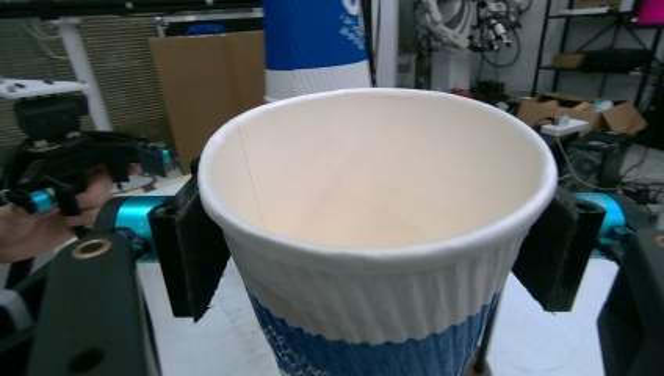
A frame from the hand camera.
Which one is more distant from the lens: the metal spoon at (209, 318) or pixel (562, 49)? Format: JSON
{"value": null}
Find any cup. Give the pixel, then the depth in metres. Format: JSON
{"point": [376, 204], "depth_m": 0.12}
